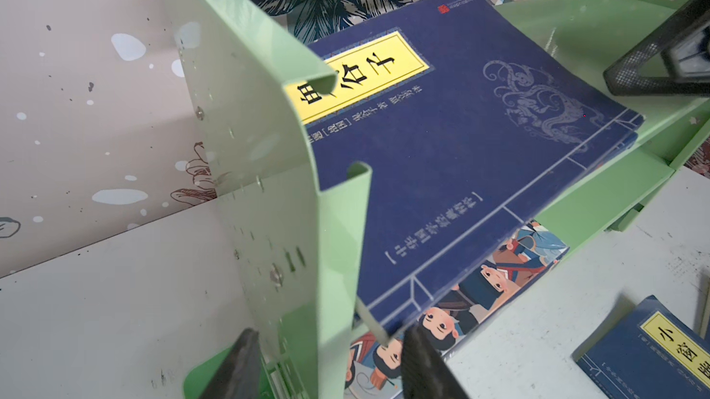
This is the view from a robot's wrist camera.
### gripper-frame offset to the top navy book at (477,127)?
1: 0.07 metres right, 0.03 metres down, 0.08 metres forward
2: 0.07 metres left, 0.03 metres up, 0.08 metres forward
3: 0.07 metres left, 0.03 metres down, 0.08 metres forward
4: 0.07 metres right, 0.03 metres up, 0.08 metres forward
4

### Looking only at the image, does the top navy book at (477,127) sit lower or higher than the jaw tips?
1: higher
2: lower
1

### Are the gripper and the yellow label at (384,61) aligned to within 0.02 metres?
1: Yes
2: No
2

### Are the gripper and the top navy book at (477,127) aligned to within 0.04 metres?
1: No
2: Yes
1

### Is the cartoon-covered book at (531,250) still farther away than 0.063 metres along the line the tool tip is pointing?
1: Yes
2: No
1

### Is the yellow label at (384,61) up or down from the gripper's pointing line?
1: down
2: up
2

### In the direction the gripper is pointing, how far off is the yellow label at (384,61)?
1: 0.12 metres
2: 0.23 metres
1

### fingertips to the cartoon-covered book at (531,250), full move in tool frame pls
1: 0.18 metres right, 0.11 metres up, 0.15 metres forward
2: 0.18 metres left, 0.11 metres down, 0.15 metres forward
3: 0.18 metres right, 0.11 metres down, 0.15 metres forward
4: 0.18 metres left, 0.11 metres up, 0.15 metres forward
3

